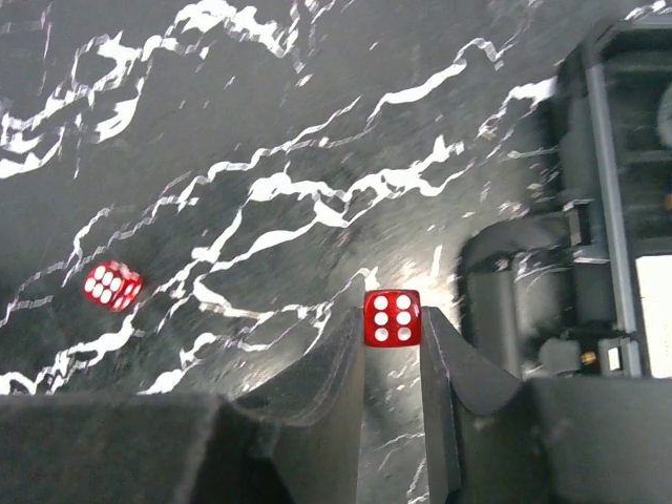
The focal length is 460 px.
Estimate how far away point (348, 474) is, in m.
0.086
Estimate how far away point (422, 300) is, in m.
0.241
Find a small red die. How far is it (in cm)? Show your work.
Location: (392, 316)
Edge pixels: (392, 290), (392, 348)
Apparent span = 348 - 290 = 58 px
Actual span ~ 1.7 cm
Depth = focal length * actual span / apparent span = 460 * 1.7 / 58 = 13.5 cm
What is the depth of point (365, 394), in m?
0.233
